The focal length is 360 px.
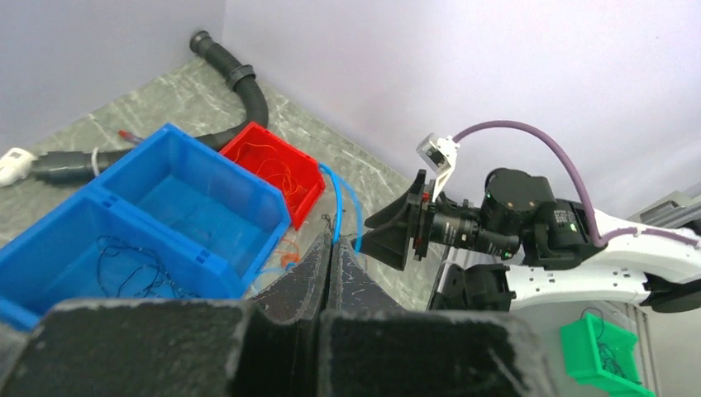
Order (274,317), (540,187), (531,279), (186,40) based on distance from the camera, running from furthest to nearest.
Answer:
(186,40), (531,279), (540,187), (274,317)

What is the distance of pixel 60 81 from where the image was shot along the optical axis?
543 mm

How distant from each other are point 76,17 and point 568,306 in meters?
1.09

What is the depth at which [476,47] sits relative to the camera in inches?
25.27

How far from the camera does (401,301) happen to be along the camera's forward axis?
0.66m

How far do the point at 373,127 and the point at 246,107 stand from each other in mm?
290

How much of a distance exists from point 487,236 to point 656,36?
0.43 metres

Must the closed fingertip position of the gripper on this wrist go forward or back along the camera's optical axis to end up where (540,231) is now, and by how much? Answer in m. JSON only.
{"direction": "forward", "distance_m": 0.258}

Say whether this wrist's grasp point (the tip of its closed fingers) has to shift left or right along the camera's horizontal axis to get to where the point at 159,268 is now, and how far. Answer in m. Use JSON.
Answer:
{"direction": "left", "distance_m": 0.262}

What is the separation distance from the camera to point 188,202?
60.3 cm

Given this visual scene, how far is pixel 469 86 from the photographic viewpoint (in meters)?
0.69

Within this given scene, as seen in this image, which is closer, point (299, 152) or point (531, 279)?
point (531, 279)

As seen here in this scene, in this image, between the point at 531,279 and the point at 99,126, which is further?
the point at 99,126

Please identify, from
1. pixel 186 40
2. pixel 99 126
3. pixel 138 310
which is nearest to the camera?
pixel 138 310

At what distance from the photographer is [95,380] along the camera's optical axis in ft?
0.10

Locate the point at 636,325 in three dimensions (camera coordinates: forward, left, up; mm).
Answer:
(889, -722, -314)

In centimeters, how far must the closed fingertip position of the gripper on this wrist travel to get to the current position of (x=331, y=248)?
2.5

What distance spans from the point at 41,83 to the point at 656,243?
0.87m

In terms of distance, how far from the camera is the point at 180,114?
2.291ft

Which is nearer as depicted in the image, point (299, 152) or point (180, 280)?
point (180, 280)

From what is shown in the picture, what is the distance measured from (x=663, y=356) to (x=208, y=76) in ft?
4.11

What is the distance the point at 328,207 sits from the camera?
28.23 inches

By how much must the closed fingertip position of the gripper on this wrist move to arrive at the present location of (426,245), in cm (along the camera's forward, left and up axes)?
(30.3, -10.3, -3.9)

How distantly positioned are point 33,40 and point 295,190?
435 mm

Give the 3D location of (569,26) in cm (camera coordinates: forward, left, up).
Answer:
(56.5, -35.2, 28.0)

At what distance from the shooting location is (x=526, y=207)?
0.37 metres

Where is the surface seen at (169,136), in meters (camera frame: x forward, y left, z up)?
(0.543, 0.276, 0.098)
